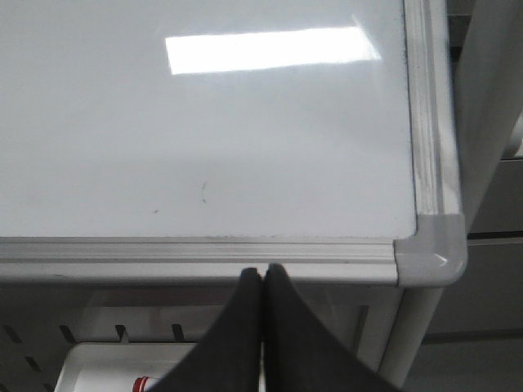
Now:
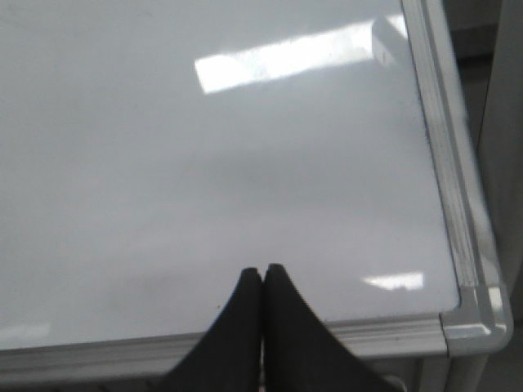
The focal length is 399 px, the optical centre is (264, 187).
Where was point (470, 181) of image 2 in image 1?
[442, 106]
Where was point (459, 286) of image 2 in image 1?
[417, 213]
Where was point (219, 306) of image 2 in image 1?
[154, 212]
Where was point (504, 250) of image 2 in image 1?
[467, 182]
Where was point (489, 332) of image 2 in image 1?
[443, 262]
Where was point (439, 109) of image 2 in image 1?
[420, 28]
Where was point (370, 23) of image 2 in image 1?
out of view
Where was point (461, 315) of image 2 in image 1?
[416, 243]
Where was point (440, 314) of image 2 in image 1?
[394, 241]
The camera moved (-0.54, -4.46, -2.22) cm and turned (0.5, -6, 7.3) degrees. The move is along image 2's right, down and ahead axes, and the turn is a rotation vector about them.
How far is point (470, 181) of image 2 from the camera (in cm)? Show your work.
Same point in image 1: (442, 106)
Lens distortion: small
Without the rotation = (442, 106) rotated by (-0.5, 6, -7.3) degrees = (482, 80)
Parallax in y = 80 - 181 = -101 px
Pixels from centre = 80 - 187 = -107 px
Depth = (focal length * move down - pixels from centre * move ahead) / parallax = (399 * (-4.46) - (-107) * (-2.22)) / (-101) = (-1779.54 - 237.54) / (-101) = -2017.08 / (-101) = 20.0 cm
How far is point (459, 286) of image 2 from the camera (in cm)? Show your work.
Same point in image 1: (417, 213)
Lens distortion: small
Without the rotation = (417, 213) rotated by (-0.5, 6, -7.3) degrees = (470, 194)
Parallax in y = 194 - 286 = -92 px
Pixels from centre = 194 - 187 = 7 px
Depth = (focal length * move down - pixels from centre * move ahead) / parallax = (399 * (-4.46) - 7 * (-2.22)) / (-92) = (-1779.54 - (-15.54)) / (-92) = -1764 / (-92) = 19.2 cm
